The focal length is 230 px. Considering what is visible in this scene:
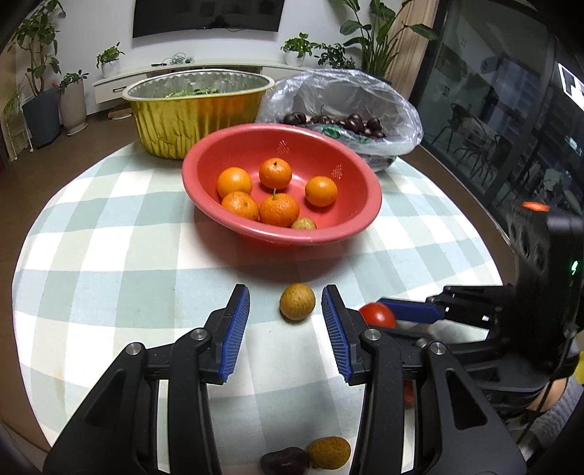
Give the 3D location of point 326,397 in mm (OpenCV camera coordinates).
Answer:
(30, 118, 130)

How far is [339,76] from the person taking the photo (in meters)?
0.308

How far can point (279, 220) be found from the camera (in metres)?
0.206

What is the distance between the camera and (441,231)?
0.287 meters

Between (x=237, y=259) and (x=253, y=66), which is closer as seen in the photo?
(x=237, y=259)

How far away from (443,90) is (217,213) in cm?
314.9

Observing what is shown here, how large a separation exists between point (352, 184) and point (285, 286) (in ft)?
0.452

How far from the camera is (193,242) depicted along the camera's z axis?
201 mm

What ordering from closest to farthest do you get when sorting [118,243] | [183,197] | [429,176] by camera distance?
[118,243]
[183,197]
[429,176]

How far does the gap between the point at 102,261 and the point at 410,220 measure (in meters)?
0.379

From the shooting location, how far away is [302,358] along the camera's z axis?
14.9 cm

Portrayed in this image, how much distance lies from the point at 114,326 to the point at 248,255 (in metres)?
0.136

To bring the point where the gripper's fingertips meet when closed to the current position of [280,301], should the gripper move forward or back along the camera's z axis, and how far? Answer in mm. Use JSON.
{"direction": "forward", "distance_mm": 32}

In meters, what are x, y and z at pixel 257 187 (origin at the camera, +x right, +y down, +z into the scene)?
(-0.033, -0.057, 0.269)

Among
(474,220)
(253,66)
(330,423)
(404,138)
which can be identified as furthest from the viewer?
(253,66)

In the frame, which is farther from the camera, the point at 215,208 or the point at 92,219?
the point at 92,219

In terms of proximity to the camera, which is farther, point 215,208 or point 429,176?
point 429,176

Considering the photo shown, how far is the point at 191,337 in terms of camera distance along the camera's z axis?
0.075 metres

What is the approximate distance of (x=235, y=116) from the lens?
0.863 feet

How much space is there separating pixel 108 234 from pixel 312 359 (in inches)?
8.99

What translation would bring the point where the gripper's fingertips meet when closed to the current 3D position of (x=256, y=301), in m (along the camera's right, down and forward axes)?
(-0.023, 0.019, 0.044)

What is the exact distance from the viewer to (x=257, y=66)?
1.533 metres

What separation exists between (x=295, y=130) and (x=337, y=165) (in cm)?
7.2

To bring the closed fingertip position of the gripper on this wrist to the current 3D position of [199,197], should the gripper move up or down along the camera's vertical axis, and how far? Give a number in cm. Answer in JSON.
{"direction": "up", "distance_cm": 6.3}

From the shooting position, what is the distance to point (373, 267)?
21.8 cm

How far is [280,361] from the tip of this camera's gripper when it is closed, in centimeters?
6.0

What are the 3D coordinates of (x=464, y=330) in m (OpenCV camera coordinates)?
(0.203, 0.109, 0.177)
